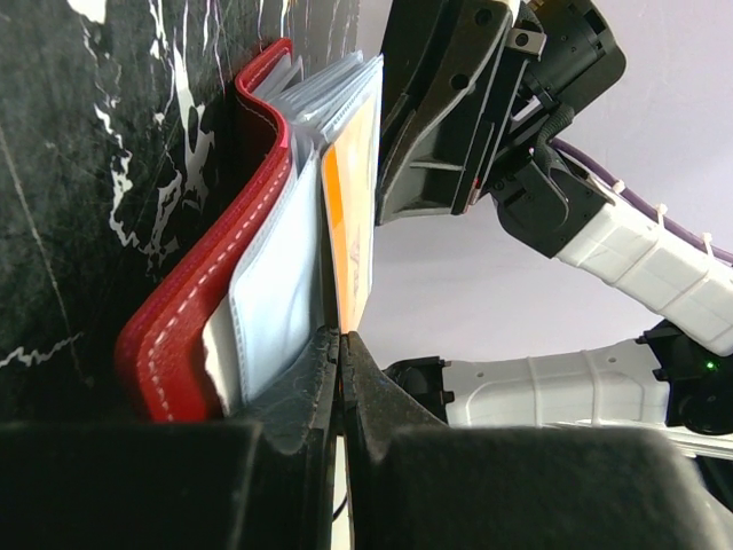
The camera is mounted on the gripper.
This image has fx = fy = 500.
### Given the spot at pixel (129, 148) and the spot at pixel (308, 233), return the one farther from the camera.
My answer is the spot at pixel (308, 233).

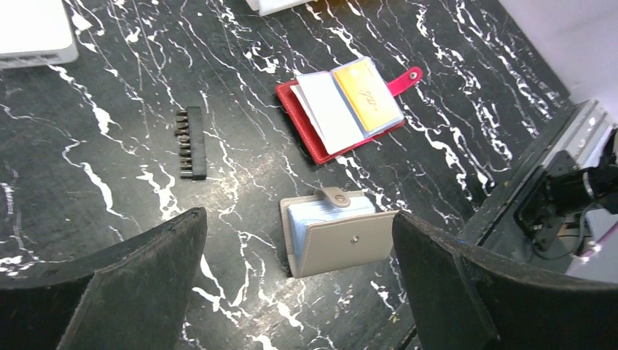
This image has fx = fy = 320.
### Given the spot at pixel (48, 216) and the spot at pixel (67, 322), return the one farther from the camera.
My answer is the spot at pixel (48, 216).

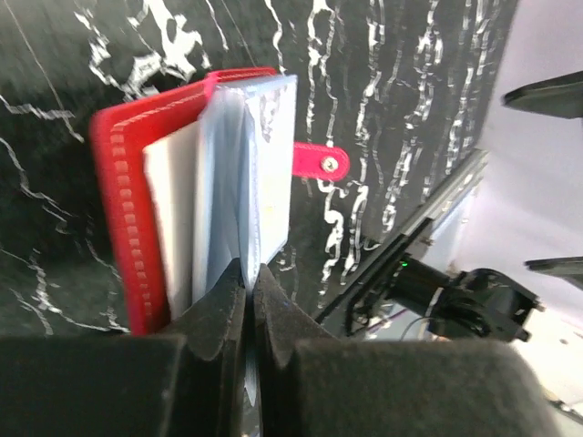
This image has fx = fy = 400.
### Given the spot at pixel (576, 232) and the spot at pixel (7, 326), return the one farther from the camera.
My answer is the spot at pixel (576, 232).

